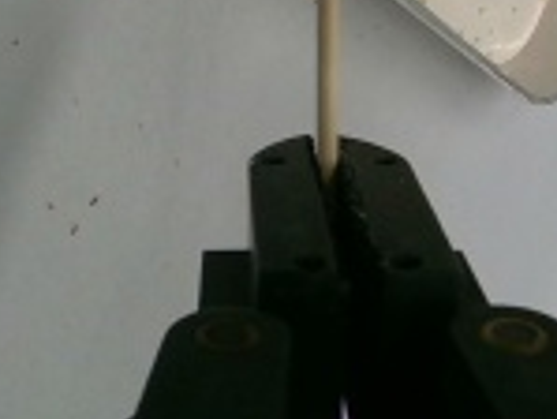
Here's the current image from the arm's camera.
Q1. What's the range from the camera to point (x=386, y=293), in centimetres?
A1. Roughly 7.8 cm.

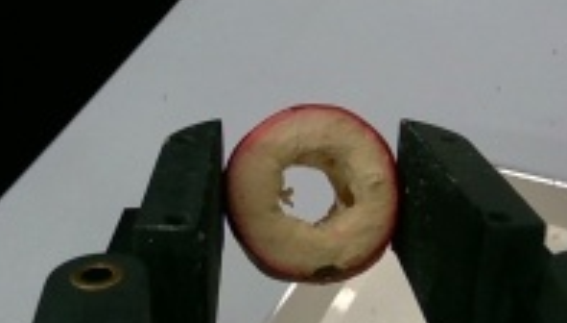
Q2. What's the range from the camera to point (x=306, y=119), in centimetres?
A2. Roughly 8.3 cm.

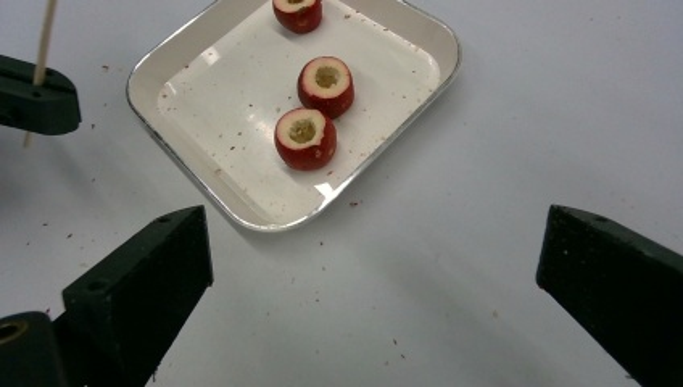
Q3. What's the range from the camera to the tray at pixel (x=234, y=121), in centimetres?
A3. Roughly 20.1 cm.

